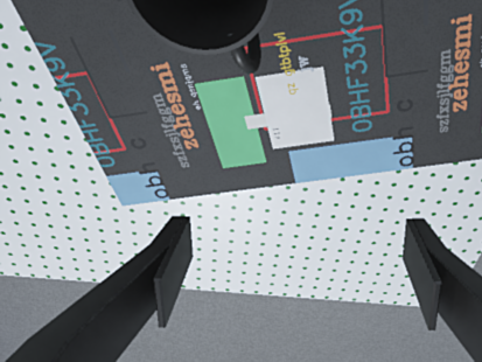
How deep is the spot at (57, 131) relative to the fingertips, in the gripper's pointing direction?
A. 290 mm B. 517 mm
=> A.
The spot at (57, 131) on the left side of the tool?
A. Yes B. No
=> A.
